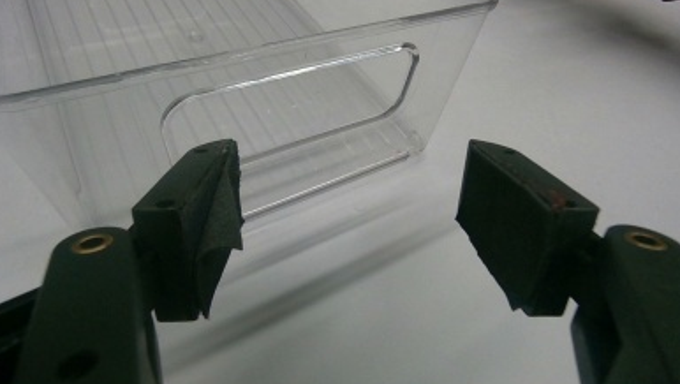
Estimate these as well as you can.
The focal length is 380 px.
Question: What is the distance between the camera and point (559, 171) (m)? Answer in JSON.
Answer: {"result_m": 0.200}

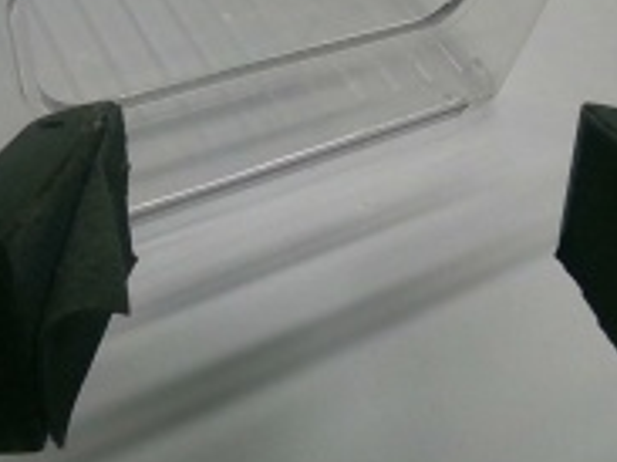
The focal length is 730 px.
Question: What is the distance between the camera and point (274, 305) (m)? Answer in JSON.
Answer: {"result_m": 0.147}

